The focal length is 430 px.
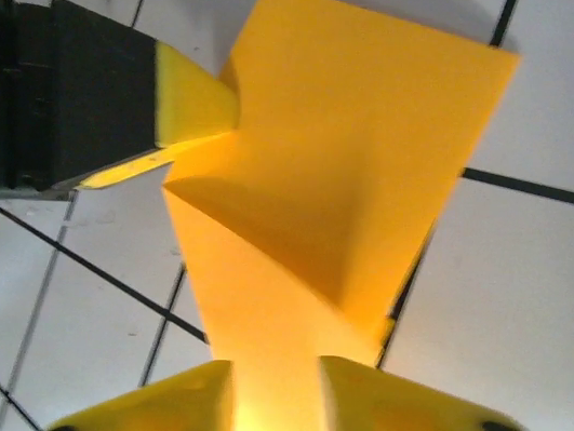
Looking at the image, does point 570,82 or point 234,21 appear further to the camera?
point 234,21

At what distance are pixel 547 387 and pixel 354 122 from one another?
11.0 cm

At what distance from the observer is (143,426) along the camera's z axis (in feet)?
0.229

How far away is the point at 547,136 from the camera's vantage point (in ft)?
0.466

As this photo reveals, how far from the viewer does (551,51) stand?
0.146 metres

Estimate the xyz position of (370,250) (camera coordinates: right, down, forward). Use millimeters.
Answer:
(31, 13, 161)

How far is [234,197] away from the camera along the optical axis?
0.603ft

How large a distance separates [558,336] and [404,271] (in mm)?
49

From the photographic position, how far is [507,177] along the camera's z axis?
0.145 m

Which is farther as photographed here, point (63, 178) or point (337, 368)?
point (63, 178)

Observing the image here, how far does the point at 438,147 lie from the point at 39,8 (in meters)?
0.142

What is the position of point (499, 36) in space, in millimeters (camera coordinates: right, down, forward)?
(75, -63, 154)

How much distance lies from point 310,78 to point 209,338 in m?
0.119

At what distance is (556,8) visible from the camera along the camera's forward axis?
0.483ft

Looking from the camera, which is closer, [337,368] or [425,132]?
[337,368]

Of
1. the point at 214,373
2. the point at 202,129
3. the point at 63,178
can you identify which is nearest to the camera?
the point at 214,373

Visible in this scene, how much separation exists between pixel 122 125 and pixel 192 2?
129 millimetres

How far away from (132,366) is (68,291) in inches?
2.64

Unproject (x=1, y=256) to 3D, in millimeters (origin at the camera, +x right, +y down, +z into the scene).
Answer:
(-195, 28, 279)

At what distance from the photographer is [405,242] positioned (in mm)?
156

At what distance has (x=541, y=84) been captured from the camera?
146 millimetres

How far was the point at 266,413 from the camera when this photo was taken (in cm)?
16.8

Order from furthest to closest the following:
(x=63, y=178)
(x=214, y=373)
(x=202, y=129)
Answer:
(x=202, y=129)
(x=63, y=178)
(x=214, y=373)
